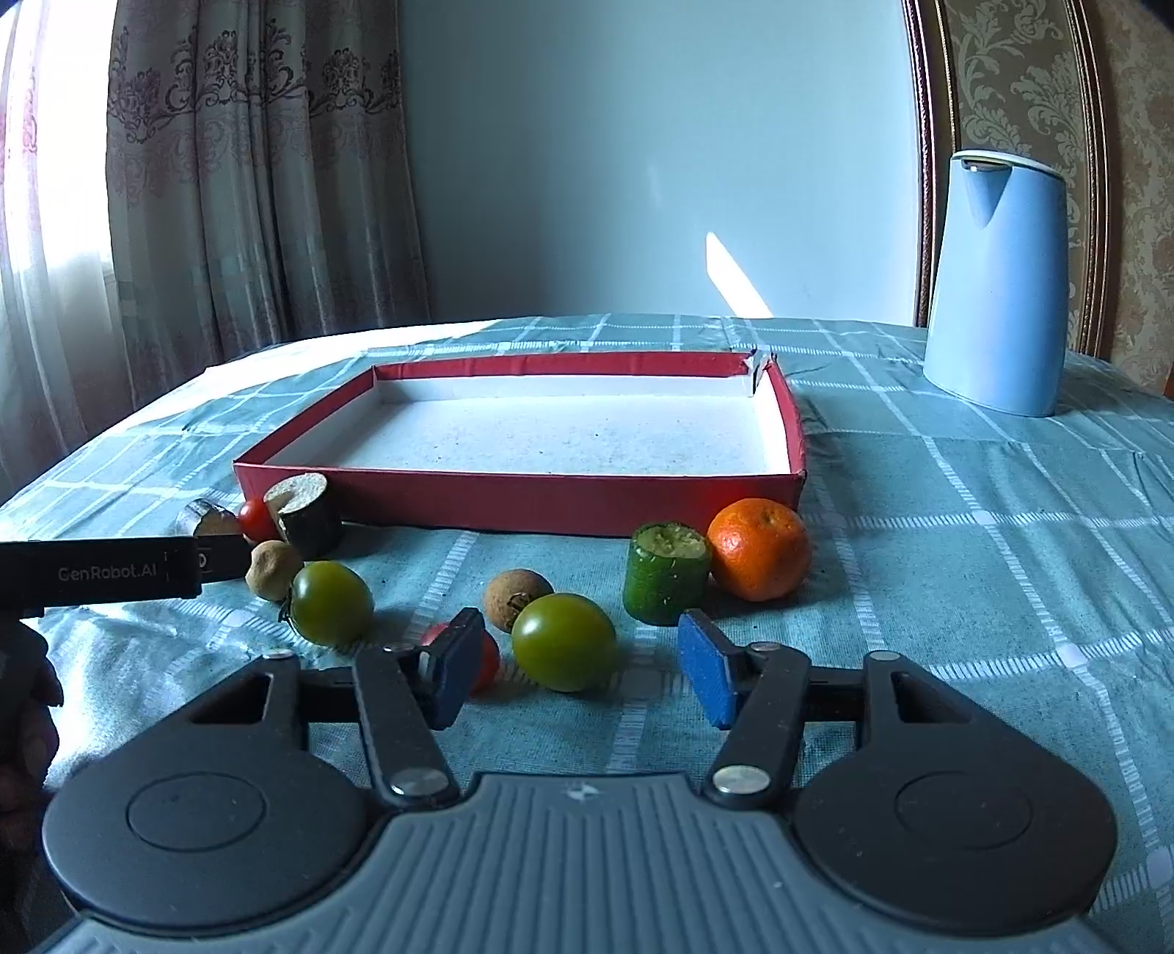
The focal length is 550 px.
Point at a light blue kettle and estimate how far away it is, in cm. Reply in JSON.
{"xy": [996, 343], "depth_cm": 35.1}
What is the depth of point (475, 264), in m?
1.268
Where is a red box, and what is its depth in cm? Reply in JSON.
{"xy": [577, 442], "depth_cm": 34.1}
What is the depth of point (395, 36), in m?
1.008
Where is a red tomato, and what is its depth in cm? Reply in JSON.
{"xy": [254, 518], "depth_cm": 25.4}
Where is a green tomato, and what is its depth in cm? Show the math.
Position in the image: (564, 641)
Endpoints: (514, 655), (614, 630)
Size in pixels = sqrt((614 - 514)^2 + (655 - 630)^2) = 103 px
True size: about 3.2 cm
Depth = focal length * true size / size in pixels = 550 * 3.2 / 103 = 17.1 cm
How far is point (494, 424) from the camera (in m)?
0.372
